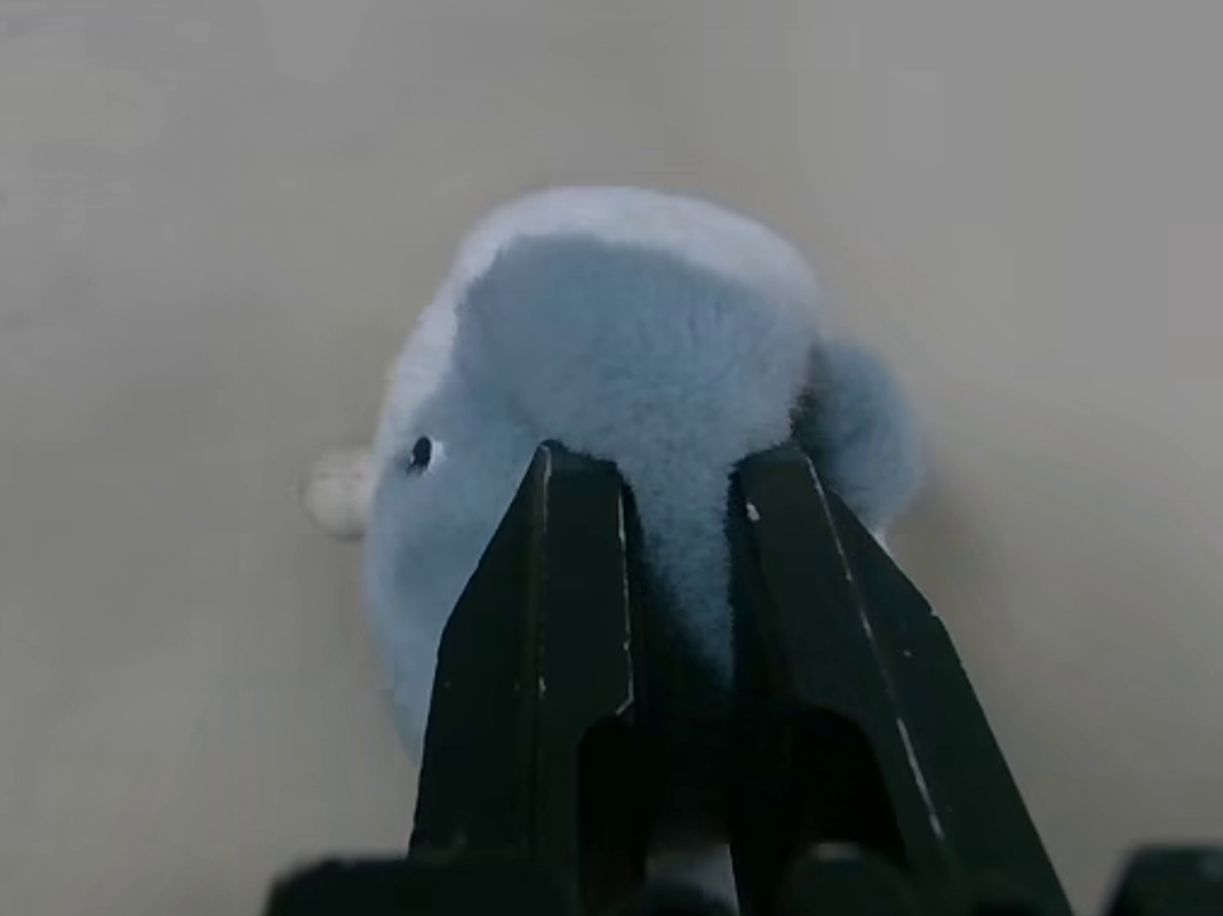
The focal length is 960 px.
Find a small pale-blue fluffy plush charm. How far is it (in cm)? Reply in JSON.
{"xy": [624, 354], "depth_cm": 8.6}
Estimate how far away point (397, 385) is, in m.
0.106
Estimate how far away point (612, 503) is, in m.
0.075
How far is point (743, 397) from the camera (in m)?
0.084
